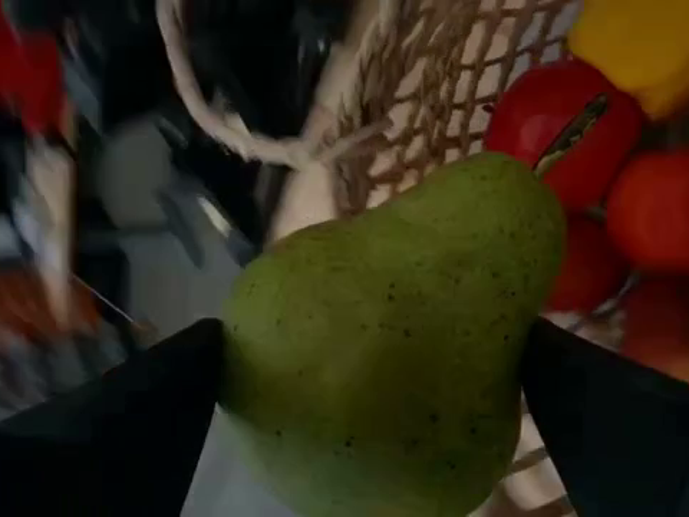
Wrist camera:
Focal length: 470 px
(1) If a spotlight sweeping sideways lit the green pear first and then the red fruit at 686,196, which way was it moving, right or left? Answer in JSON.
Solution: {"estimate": "right"}
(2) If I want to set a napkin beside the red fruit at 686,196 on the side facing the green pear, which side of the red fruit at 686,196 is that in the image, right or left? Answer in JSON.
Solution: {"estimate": "left"}
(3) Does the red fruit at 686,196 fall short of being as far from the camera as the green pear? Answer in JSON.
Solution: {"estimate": "no"}
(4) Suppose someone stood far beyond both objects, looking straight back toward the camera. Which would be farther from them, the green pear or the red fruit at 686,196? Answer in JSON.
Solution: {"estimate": "the green pear"}
